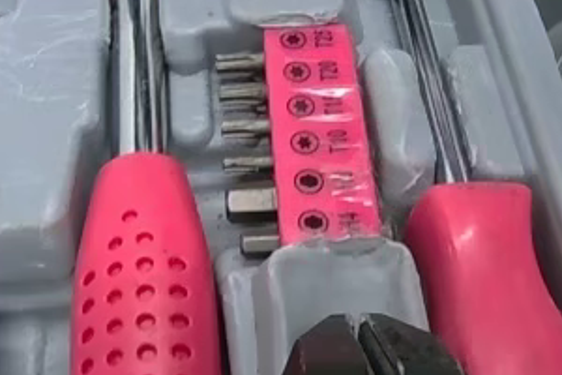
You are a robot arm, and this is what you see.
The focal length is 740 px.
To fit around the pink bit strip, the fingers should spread 16 mm.
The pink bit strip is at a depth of 122 mm.
